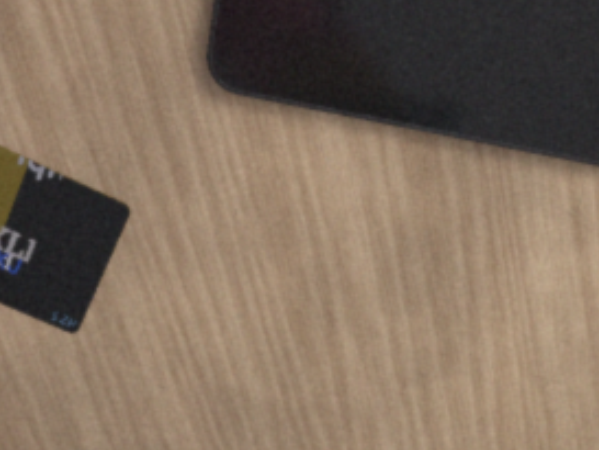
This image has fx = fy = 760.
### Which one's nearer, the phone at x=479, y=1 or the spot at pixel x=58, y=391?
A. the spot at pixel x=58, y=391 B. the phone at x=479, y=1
B

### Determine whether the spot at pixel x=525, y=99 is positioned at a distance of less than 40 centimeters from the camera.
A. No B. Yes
B

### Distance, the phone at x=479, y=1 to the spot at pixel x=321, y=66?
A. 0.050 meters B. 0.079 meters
A

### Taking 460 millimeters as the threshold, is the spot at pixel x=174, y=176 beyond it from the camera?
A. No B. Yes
A

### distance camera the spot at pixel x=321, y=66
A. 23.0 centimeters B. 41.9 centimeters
A

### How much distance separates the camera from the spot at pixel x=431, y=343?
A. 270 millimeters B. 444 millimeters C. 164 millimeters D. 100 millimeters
A

